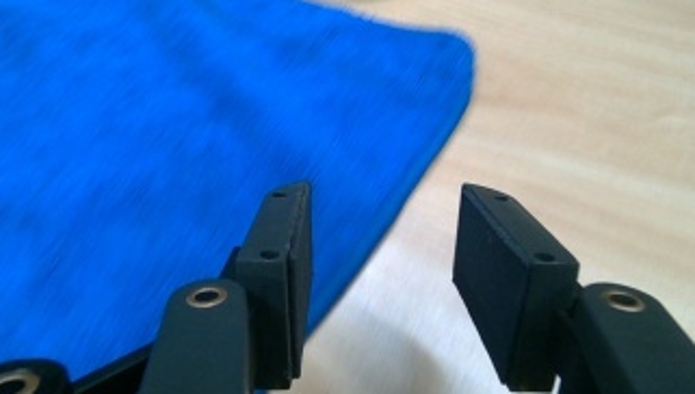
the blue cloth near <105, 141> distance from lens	16.5 centimetres
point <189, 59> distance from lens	19.4 centimetres
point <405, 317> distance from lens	13.0 centimetres
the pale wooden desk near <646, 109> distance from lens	18.2 centimetres
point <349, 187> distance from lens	15.5 centimetres
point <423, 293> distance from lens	13.4 centimetres
